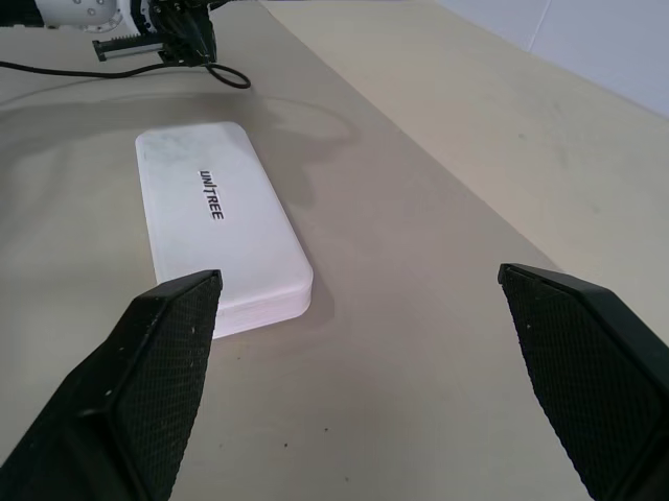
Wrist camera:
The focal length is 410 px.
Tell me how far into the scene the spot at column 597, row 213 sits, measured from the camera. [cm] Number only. 37.8
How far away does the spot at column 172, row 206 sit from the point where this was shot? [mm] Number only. 281
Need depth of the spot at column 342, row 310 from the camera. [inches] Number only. 10.1
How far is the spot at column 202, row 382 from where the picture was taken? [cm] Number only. 8.9
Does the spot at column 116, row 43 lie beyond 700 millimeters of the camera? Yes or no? no
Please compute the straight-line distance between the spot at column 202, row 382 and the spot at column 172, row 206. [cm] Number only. 21.6
